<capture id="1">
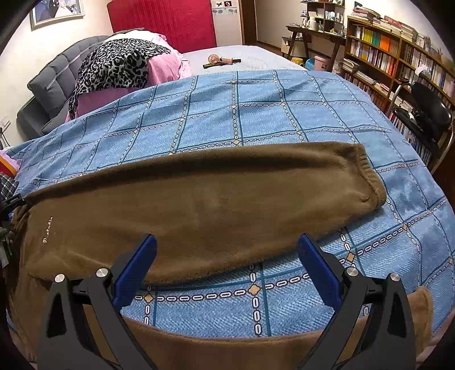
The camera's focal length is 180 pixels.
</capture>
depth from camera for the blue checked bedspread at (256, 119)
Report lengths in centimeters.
Approx. 36.8 centimeters.
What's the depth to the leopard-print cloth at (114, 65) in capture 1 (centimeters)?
Approx. 63.8 centimeters.
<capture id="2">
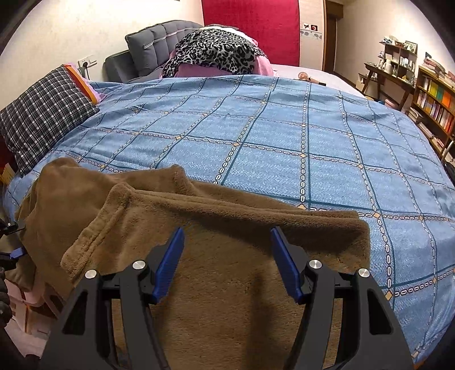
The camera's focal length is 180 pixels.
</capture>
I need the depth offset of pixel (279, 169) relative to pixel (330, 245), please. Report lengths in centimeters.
Approx. 15.3 centimeters.
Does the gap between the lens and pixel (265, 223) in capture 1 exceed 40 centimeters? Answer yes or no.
No.
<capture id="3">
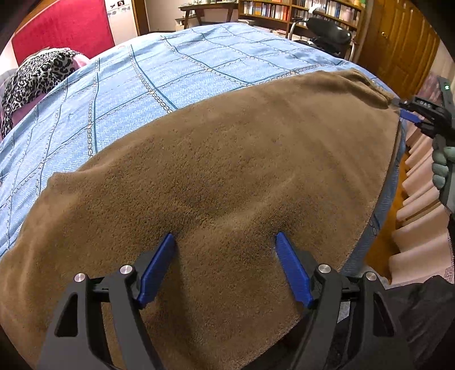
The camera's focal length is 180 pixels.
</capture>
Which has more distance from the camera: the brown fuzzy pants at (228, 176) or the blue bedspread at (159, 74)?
The blue bedspread.
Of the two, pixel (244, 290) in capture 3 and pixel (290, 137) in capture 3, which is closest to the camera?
Pixel (244, 290) in capture 3.
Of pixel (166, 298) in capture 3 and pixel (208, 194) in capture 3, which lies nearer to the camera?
Pixel (166, 298) in capture 3.
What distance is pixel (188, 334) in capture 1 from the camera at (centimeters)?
Approx. 14.0 centimeters.
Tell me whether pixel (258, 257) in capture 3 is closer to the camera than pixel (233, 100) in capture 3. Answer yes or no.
Yes.
